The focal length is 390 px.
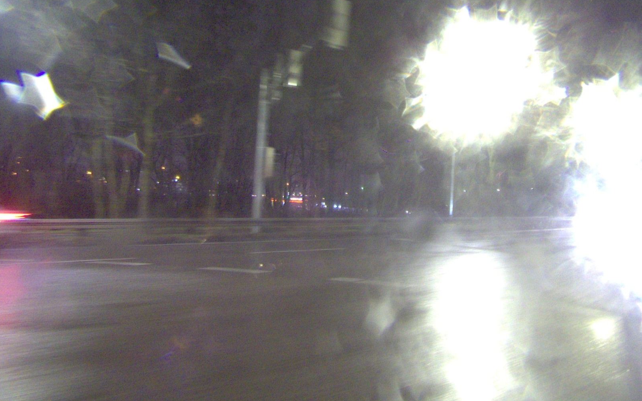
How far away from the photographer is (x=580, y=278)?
6.57 meters

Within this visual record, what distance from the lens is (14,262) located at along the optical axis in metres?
9.36

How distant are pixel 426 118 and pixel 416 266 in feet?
46.2

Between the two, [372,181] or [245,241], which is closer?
[245,241]

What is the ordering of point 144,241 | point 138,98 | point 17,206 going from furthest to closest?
point 138,98 > point 144,241 > point 17,206

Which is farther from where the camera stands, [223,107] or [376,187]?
[376,187]

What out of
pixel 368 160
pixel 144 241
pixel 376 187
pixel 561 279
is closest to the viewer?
pixel 561 279

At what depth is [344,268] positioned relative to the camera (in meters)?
8.08

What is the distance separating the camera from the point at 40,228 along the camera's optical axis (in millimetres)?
9973

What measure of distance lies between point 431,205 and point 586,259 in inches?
648

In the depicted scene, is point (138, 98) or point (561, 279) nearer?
point (561, 279)

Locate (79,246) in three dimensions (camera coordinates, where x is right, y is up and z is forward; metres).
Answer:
(-7.48, -1.38, 12.49)

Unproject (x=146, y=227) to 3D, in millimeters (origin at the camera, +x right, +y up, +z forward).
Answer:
(-7088, -1035, 16246)

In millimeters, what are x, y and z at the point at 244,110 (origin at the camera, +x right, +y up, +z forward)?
(-3653, 4149, 19047)

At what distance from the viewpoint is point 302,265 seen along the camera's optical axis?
27.8 feet

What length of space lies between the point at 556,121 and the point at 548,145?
2.59 meters

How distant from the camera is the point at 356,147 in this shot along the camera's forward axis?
69.7 feet

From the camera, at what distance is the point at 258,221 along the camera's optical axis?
1558cm

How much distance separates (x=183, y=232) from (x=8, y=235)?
17.2 feet

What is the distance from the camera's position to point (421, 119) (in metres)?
20.8

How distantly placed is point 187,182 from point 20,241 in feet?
49.7

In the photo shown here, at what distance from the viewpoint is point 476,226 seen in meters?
21.2

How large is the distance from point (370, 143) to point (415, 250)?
11.5m
